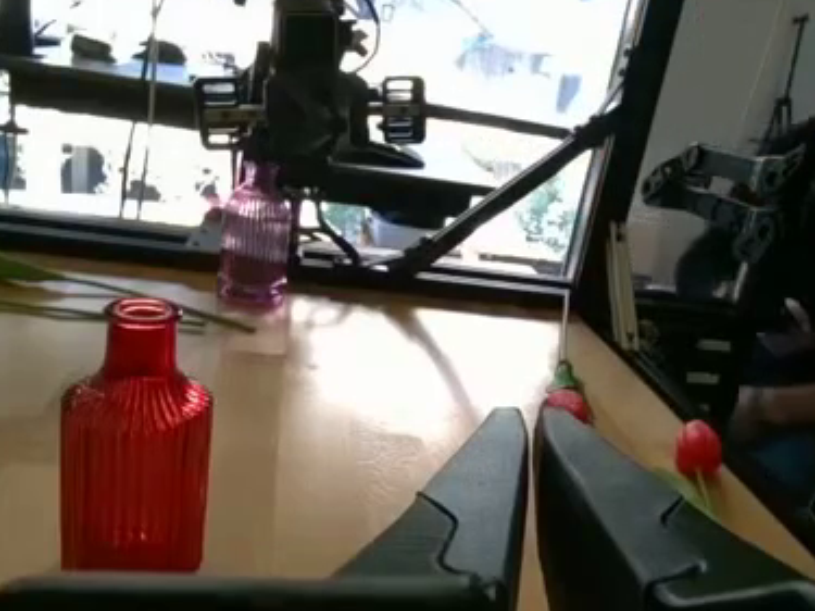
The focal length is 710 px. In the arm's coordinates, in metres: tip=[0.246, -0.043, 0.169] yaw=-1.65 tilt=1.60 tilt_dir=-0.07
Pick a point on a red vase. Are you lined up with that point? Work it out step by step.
Red vase: pixel (138, 438)
Spot straight below the gripper: below the picture
Error right in the picture ≈ -0.125 m
Error up in the picture ≈ 0.153 m
Picture right, in the arm's axes = (cos(yaw), sin(yaw)) = (cos(-1.65), sin(-1.65)) = (-0.079, -0.997)
Picture up, in the arm's axes = (-sin(yaw), cos(yaw)) = (0.997, -0.079)
Move = error right · picture right + error up · picture up = -0.125 · (-0.079, -0.997) + 0.153 · (0.997, -0.079) = (0.162, 0.113) m
Goal = tip + move = (0.246, -0.043) + (0.162, 0.113) = (0.408, 0.070) m
Distance to move = √(0.162² + 0.113²) = 0.198 m
Lined up (within 0.02 m)? 0.198 ≥ 0.02, so no
